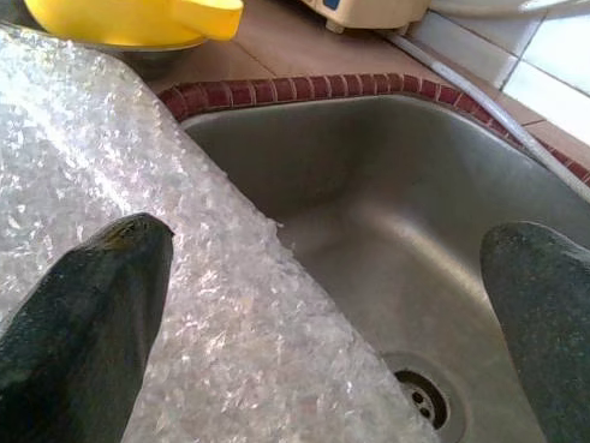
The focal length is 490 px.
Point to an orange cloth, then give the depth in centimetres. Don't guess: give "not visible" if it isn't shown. not visible
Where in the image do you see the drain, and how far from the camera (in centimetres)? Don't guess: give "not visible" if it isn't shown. (427, 396), 38.6 cm
